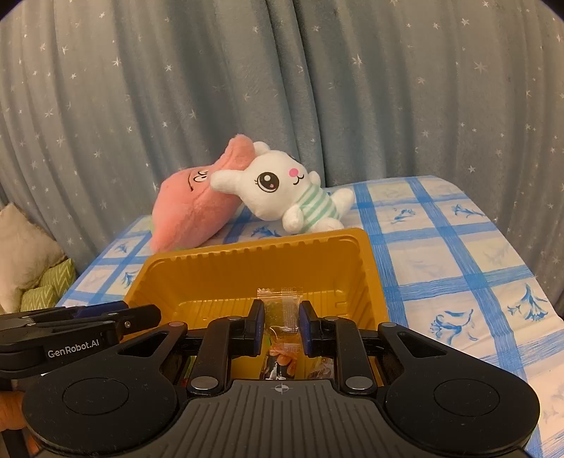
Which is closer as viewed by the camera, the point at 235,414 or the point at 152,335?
the point at 235,414

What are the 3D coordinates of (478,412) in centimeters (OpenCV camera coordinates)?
(4.4, 3.8, 3.7)

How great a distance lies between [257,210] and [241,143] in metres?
0.101

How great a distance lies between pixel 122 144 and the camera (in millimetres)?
581

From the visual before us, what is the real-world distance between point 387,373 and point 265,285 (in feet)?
0.762

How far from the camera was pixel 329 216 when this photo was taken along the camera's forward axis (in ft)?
1.138

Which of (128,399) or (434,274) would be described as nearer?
(128,399)

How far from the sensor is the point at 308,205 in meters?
0.342

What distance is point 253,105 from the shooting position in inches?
18.34

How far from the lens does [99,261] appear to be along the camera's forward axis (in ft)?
1.615

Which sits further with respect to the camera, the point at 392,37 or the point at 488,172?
the point at 488,172

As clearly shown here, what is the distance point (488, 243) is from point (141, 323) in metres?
0.412

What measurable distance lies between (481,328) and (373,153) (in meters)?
0.404

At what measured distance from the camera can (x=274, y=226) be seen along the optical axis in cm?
45.5

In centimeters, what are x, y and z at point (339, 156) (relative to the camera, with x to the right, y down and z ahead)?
(12.7, -19.1, 54.5)

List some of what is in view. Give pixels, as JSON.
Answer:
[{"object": "clear candy wrapper", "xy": [284, 310]}]

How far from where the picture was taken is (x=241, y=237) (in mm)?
447

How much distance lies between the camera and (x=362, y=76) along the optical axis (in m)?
0.402
